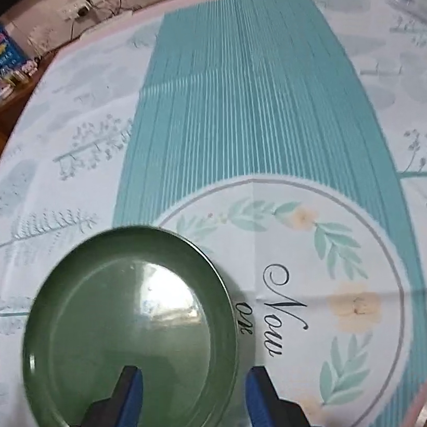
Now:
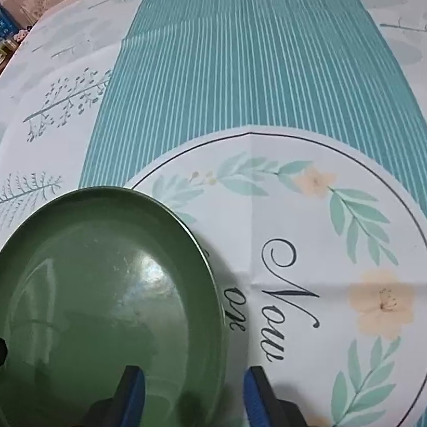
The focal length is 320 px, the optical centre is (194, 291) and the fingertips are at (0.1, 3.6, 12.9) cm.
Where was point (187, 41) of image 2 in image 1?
[197, 93]
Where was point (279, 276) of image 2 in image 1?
[277, 292]
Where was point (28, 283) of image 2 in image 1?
[75, 302]
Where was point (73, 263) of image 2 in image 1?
[111, 288]
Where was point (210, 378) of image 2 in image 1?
[226, 372]
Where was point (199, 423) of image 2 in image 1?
[217, 409]
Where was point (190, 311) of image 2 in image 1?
[211, 320]
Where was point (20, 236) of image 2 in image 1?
[65, 266]
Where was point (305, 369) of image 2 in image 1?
[298, 360]
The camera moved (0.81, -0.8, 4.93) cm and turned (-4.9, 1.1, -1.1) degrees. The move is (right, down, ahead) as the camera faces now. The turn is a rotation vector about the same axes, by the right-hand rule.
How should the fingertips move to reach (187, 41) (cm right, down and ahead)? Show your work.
Match in image 1: (197, 93)
Lens distortion: too large to triangulate
Depth by eye ≈ 20.8 cm
Right of the camera ≈ -0.6 cm
Down from the camera ≈ -21.1 cm
From the fingertips = (right, down, depth) - fingertips = (-0.6, -21.1, 20.8) - (0.1, 3.6, 12.9) = (-0.7, -24.7, 7.9) cm
If I closed now, would that point be between the fingertips? no
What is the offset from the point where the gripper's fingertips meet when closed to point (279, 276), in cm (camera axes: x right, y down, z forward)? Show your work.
Match in image 1: (277, 292)
Lens distortion: too large to triangulate
Depth by eye ≈ 14.7 cm
Right of the camera = (x - centre x) * depth / focal length = (279 - 194) * 14.7 / 320 = 3.9 cm
Down from the camera = (y - centre y) * depth / focal length = (276 - 291) * 14.7 / 320 = -0.7 cm
From the fingertips = (right, down, depth) - fingertips = (3.9, -0.7, 14.7) - (0.1, 3.6, 12.9) = (3.8, -4.3, 1.8) cm
If I closed now, would that point be between the fingertips? no
